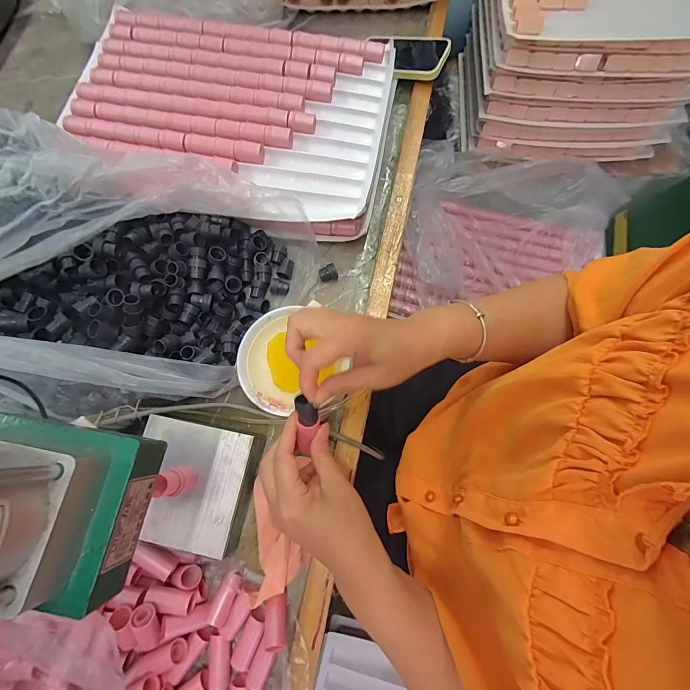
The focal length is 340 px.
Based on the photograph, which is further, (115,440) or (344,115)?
(344,115)

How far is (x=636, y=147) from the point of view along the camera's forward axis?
0.730 meters

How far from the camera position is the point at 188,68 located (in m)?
0.492

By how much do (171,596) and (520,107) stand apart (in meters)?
0.923

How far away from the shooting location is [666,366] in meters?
0.187

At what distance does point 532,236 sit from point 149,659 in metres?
0.930

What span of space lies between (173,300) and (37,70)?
1.841 ft

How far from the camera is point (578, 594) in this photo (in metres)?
0.185

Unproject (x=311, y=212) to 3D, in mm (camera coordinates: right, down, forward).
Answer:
(-42, -168, 436)

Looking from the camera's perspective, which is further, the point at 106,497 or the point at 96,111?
the point at 96,111

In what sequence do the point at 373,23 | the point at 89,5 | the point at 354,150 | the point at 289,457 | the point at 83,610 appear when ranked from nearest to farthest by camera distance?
the point at 83,610, the point at 289,457, the point at 354,150, the point at 89,5, the point at 373,23

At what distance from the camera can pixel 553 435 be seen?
0.248m

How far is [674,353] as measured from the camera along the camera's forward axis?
0.613 ft

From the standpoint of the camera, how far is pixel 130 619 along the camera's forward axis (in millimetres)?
324

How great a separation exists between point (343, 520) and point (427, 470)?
0.160 m

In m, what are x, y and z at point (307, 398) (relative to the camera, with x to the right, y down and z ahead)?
(-0.031, 0.045, 0.289)

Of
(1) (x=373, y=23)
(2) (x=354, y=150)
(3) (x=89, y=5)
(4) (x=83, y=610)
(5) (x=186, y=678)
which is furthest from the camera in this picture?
(1) (x=373, y=23)

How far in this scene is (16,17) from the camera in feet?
2.019

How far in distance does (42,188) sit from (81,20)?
446 mm

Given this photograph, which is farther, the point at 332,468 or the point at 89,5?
the point at 89,5

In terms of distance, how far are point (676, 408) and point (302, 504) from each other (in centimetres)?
24.5

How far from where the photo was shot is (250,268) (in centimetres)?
46.9

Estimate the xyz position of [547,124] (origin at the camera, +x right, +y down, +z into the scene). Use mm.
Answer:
(402, -437, 681)
